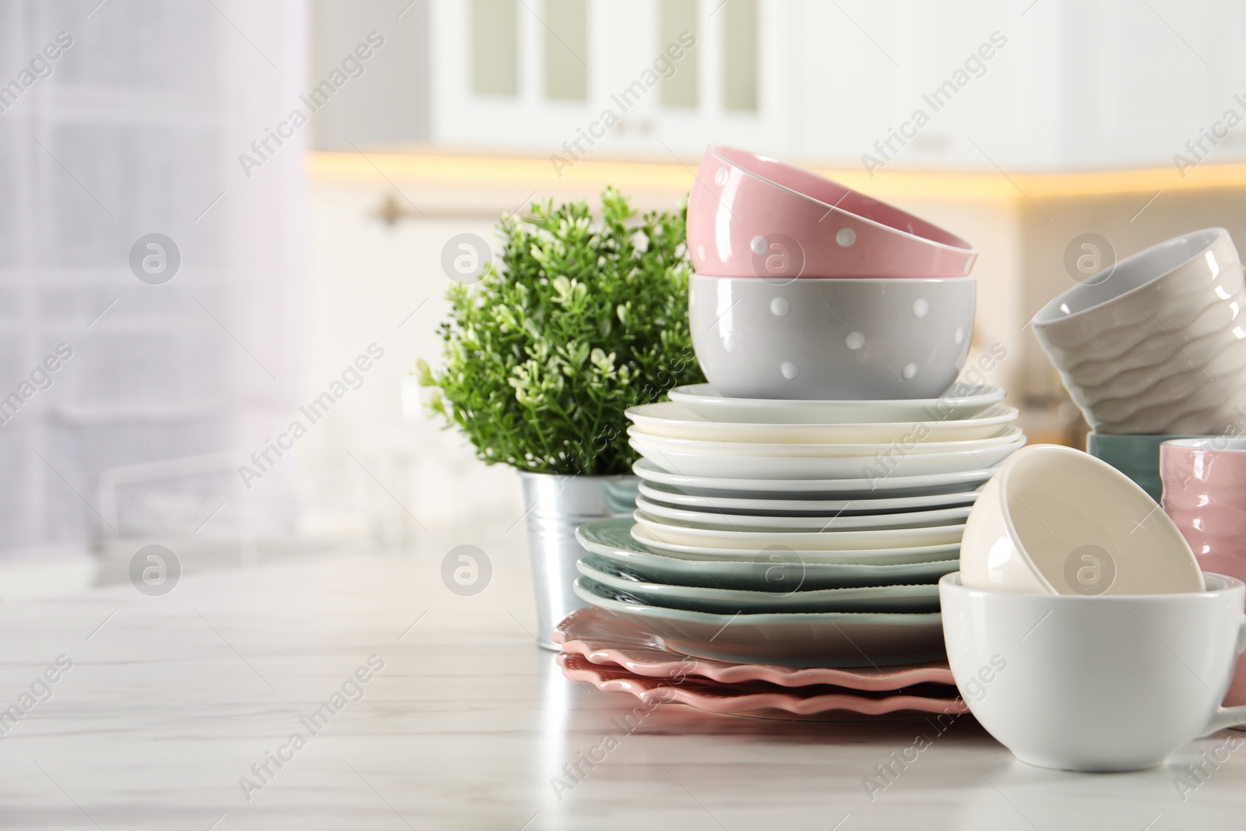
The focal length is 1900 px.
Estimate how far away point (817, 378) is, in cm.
99.9
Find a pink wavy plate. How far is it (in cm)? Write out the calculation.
Pixel: (753, 694)
Edges: (562, 672), (966, 709)
Size in the image = √((966 − 562)² + (709 − 672)²) = 406 px
Real size ≈ 19.9 cm
Depth = focal length × real size / size in the image = 1900 × 19.9 / 406 = 93.1 cm
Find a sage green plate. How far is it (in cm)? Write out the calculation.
Pixel: (751, 563)
Edges: (576, 537), (953, 571)
Size in the image = √((953 − 576)² + (571 − 537)²) = 379 px
Real size ≈ 18.9 cm
Depth = focal length × real size / size in the image = 1900 × 18.9 / 379 = 94.7 cm
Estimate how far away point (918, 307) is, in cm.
99.5
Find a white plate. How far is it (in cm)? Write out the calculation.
Pixel: (822, 465)
Edges: (635, 450), (1025, 442)
Size in the image = √((1025 − 635)² + (450 − 442)²) = 390 px
Real size ≈ 19.7 cm
Depth = focal length × real size / size in the image = 1900 × 19.7 / 390 = 96.0 cm
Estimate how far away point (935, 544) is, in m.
0.968
